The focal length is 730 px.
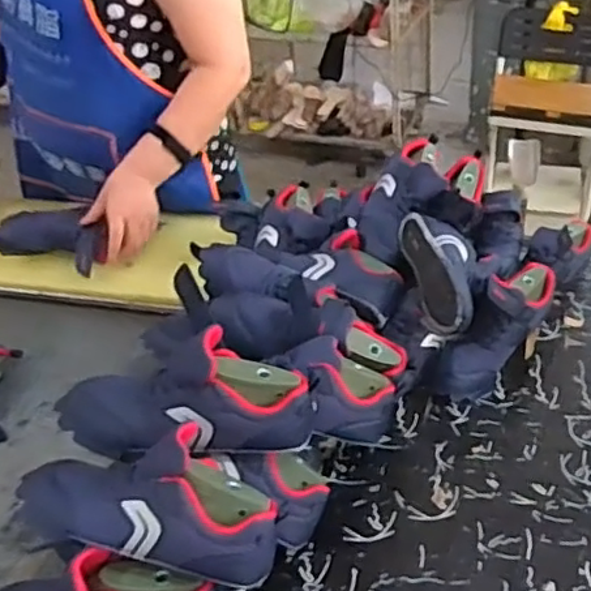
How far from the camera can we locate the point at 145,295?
1417 millimetres

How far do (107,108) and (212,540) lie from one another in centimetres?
94.5

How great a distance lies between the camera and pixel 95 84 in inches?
54.89

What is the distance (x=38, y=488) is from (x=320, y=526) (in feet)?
0.96

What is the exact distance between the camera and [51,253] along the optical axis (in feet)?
4.62

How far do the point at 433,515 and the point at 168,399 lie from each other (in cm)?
32.9

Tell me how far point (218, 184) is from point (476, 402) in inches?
30.69

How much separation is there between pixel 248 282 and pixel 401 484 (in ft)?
1.12

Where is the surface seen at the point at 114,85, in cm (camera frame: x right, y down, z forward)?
(-29.0, -35.0, 138.6)

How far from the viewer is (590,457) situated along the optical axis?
860 millimetres

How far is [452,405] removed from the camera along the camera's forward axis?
3.210 ft

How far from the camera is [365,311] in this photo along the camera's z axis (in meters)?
1.03

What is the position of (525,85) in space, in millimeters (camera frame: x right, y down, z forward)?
(823, -746, 2574)

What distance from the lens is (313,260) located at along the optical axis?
1083 millimetres

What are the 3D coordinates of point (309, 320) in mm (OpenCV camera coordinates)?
(23, 33, 913)

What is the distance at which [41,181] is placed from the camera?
169.0 cm

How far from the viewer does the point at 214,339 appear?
2.518ft
